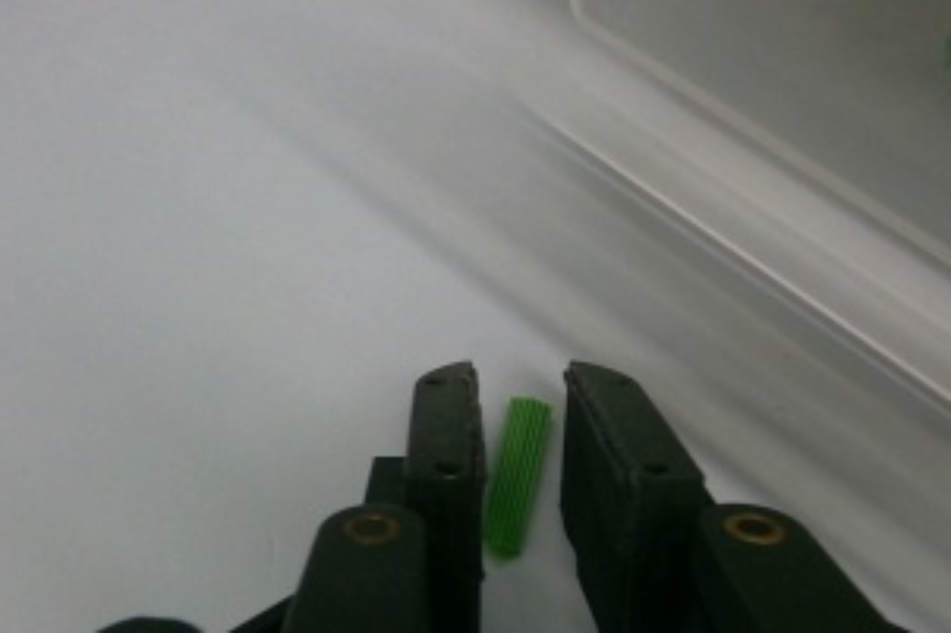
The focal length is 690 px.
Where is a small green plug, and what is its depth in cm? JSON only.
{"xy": [518, 470], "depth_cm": 10.7}
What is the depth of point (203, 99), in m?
0.133
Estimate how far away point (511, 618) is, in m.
0.108
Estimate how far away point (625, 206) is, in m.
0.123
